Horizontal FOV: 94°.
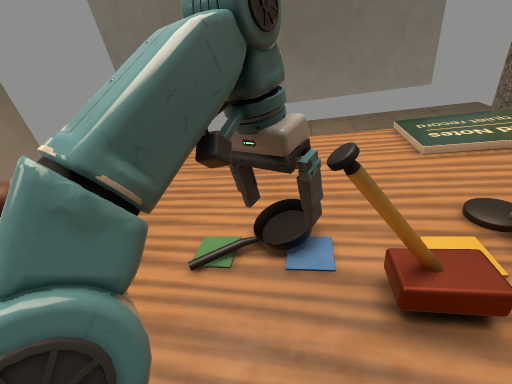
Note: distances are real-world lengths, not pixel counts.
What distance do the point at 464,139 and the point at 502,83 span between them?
2.503 meters

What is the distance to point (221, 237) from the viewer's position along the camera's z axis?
2.021 ft

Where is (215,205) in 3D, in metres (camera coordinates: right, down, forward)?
(-0.130, 0.043, 0.774)

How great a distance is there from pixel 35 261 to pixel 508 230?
72.2cm

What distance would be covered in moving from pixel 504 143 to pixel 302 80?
568.1cm

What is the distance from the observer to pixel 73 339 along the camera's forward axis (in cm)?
10.8

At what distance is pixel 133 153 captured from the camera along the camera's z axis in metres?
0.139

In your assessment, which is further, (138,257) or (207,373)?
(207,373)

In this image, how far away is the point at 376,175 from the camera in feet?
2.550

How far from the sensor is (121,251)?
0.431 feet

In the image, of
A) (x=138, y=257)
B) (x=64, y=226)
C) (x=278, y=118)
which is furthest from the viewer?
(x=278, y=118)

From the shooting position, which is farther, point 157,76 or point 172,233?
point 172,233

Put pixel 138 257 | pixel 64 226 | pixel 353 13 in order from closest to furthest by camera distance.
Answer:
pixel 64 226 → pixel 138 257 → pixel 353 13

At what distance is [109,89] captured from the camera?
0.490ft

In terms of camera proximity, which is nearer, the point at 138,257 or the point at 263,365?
the point at 138,257

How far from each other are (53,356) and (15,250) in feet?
0.162

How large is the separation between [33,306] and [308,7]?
6515mm

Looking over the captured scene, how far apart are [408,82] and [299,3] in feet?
9.806

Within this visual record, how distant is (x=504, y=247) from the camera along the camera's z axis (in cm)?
46.4

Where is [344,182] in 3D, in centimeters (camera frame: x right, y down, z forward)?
(28.4, -3.0, 77.1)

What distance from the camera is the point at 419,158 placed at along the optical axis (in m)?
0.831

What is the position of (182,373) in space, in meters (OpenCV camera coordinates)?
(-0.110, 0.273, 0.361)

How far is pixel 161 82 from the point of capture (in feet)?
0.477
